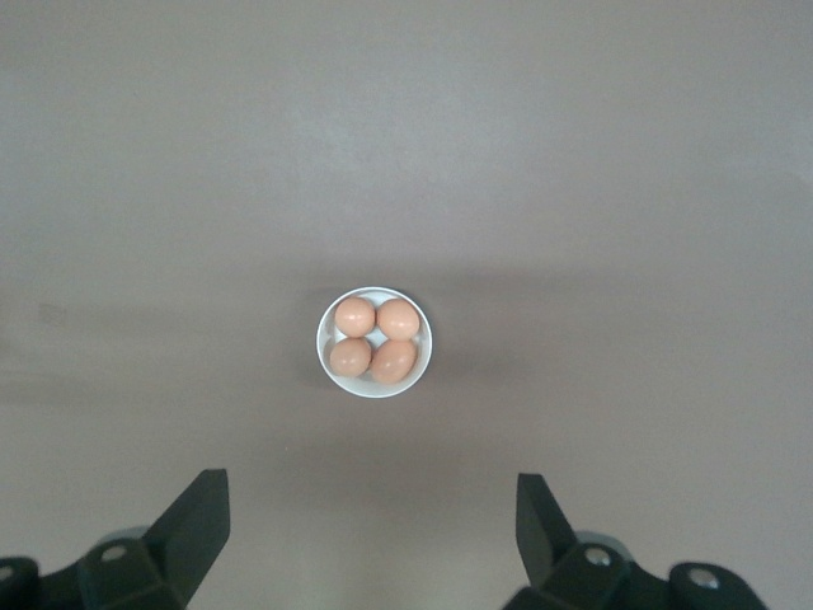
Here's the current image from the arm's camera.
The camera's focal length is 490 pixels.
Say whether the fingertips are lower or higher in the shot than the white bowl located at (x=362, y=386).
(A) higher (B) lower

B

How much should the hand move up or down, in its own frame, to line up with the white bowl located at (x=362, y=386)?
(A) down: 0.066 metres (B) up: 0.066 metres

A

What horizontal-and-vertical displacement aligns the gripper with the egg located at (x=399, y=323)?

right: 0.004 metres, up: 0.004 metres

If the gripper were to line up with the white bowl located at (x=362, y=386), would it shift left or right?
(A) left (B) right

A

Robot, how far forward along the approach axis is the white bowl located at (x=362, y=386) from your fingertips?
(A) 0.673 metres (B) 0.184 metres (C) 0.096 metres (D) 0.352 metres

D

